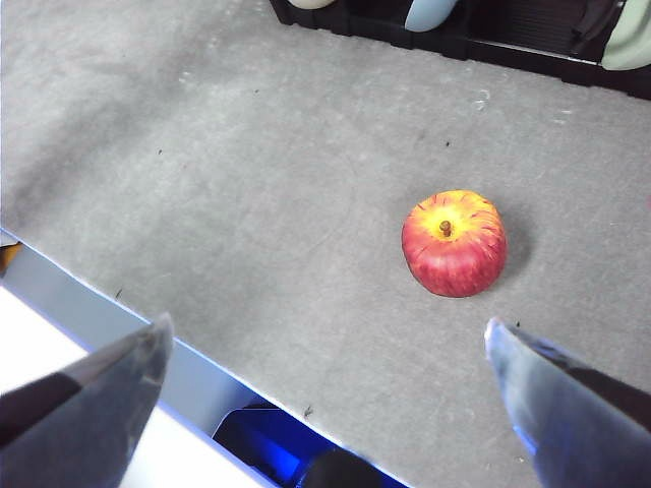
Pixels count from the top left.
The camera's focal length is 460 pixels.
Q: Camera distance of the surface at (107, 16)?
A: 63.6 cm
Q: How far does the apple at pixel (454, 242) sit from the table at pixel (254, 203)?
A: 20.8 cm
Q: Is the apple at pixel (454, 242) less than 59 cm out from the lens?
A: yes
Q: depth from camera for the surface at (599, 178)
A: 35.2 cm
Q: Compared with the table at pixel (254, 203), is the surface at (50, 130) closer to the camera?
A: no
